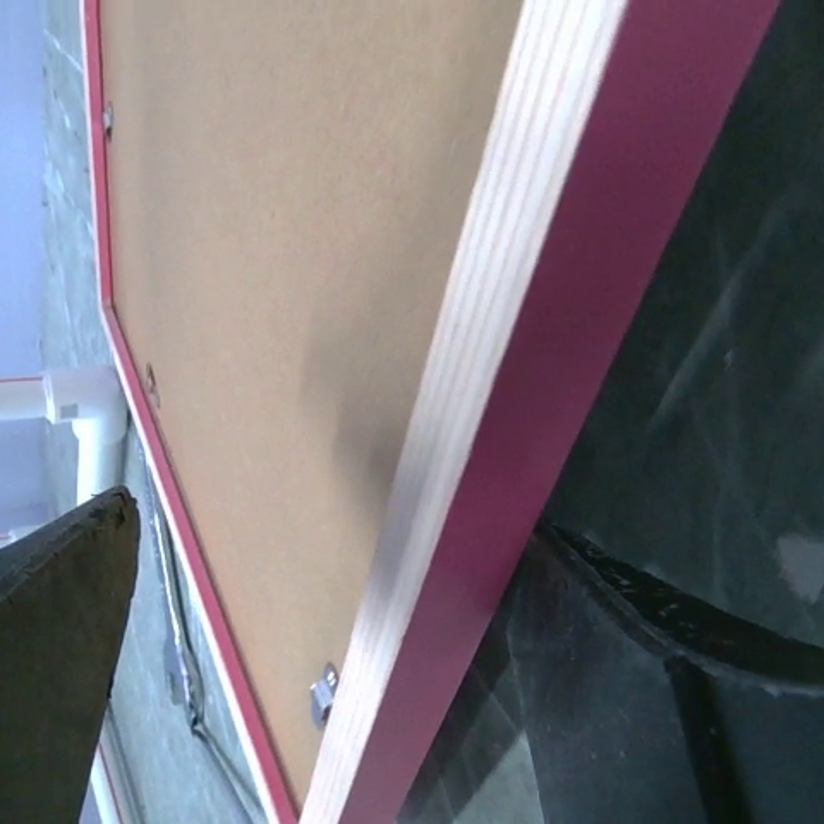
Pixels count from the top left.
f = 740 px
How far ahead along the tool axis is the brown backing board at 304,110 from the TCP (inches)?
Roughly 3.6 in.
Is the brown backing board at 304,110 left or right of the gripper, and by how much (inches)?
0.2 in to the left, roughly.
